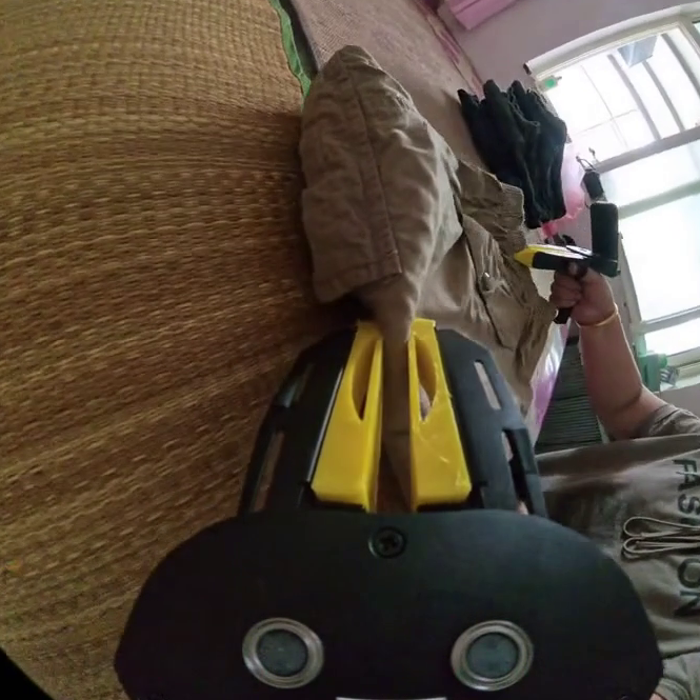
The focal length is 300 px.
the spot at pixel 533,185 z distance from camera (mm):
872
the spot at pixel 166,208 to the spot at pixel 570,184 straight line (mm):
1994
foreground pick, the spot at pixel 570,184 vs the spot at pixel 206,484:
spot at pixel 206,484
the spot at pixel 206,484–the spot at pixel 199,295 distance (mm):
127
